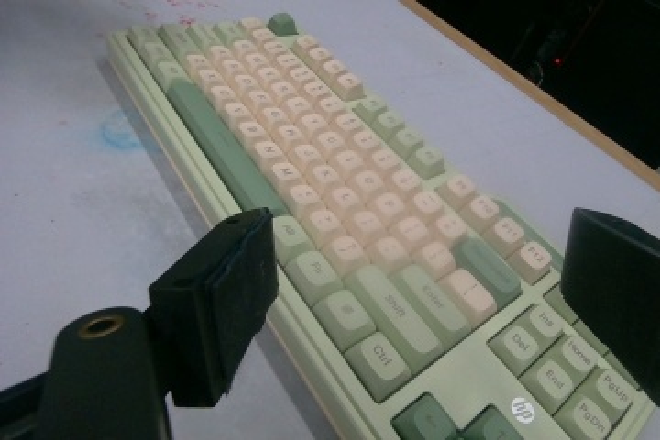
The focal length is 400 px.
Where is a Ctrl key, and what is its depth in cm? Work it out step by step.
Position in the image: (378, 365)
Edges: (361, 341), (395, 388)
Span in the image = sqrt((395 - 361)**2 + (388 - 341)**2) = 58 px
True span ~ 2.2 cm
Distance = focal length * true span / span in the image = 400 * 2.2 / 58 = 15.2 cm
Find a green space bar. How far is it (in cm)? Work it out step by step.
Position in the image: (250, 187)
Edges: (211, 161), (237, 142)
Span in the image = sqrt((237 - 211)**2 + (161 - 142)**2) = 32 px
True span ~ 1.7 cm
Distance = focal length * true span / span in the image = 400 * 1.7 / 32 = 21.2 cm
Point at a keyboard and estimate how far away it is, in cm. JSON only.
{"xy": [444, 349], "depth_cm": 16.9}
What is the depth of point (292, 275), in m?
0.17
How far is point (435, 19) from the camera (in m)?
0.57
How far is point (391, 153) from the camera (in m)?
0.24
